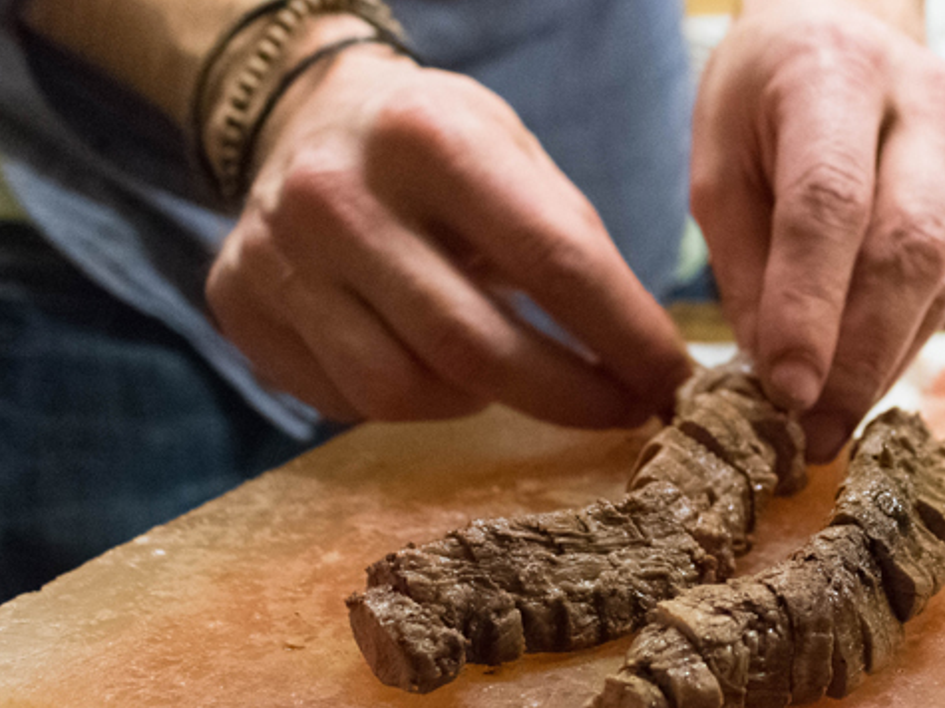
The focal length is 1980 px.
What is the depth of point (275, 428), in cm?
68.7
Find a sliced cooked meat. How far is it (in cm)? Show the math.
Location: (589, 549)
Edges: (371, 665), (800, 438)
Apparent span = √((800 - 371)² + (665 - 438)²) = 485 px
Real span ≈ 11.6 cm
Depth = focal length · real span / apparent span = 1980 · 11.6 / 485 = 47.4 cm
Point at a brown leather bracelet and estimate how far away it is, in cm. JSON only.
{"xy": [263, 62], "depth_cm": 57.8}
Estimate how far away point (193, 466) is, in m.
0.664
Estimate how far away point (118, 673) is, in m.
0.457
